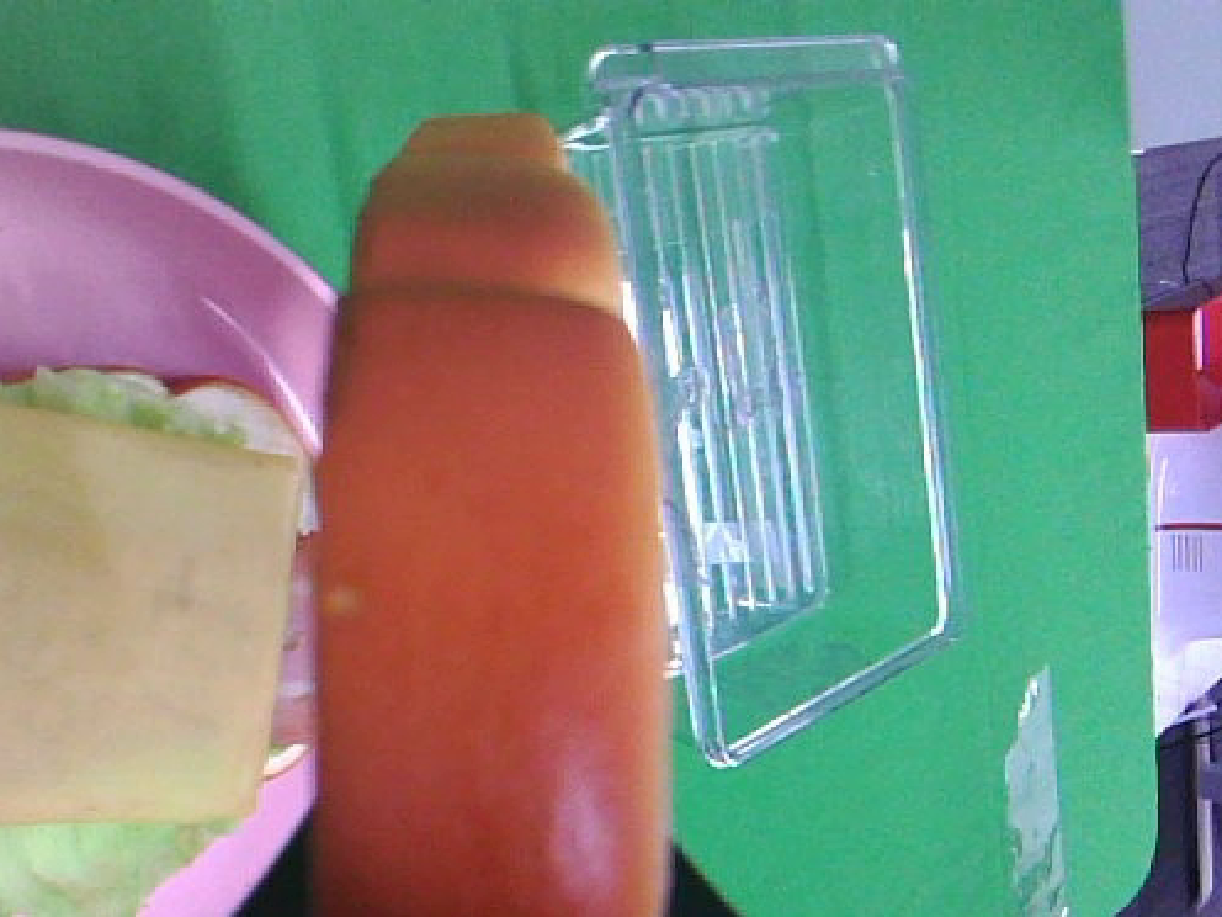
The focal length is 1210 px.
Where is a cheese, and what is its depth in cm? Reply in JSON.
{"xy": [67, 639], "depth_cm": 24.4}
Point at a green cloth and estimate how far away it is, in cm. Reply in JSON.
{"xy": [890, 849], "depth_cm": 49.7}
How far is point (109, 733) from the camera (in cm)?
25.0
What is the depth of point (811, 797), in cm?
46.1
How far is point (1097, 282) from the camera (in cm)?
57.5
